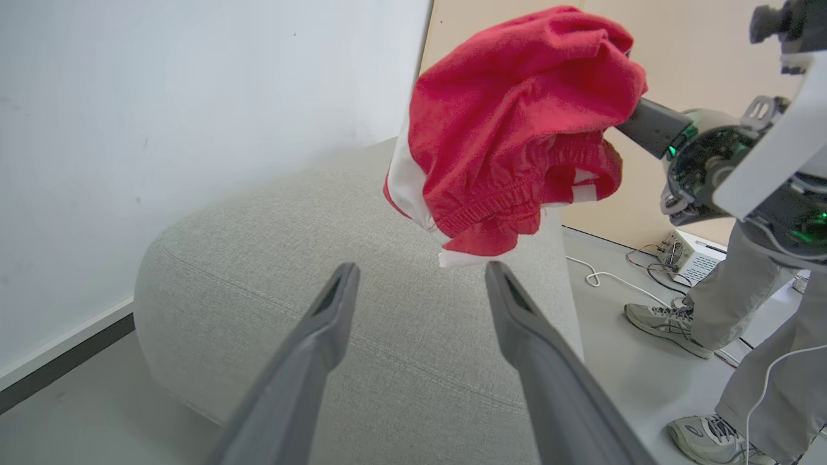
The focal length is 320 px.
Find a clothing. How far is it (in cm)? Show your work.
Pixel: (504, 152)
Edges: (467, 41), (557, 205)
Apparent size = sqrt((557 - 467)^2 + (205 - 41)^2) = 187 px
Physical size: about 10.6 cm
Distance = focal length * physical size / apparent size = 320 * 10.6 / 187 = 18.1 cm
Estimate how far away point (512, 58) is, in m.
0.156
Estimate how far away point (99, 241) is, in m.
0.499
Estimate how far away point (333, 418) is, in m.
0.314
